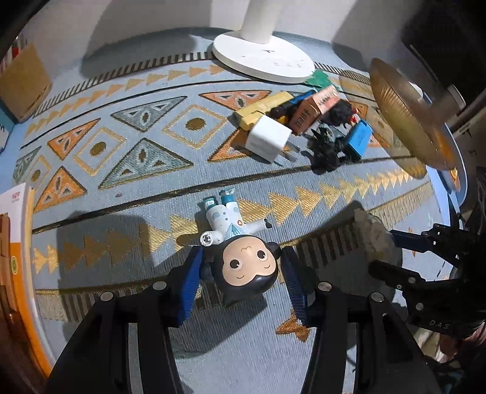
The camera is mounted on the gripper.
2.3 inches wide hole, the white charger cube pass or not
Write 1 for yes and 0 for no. 1
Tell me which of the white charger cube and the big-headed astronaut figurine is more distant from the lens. the white charger cube
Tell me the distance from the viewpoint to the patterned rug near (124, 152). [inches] 5.5 inches
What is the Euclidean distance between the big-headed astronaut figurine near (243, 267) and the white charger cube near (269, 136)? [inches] 3.9 inches
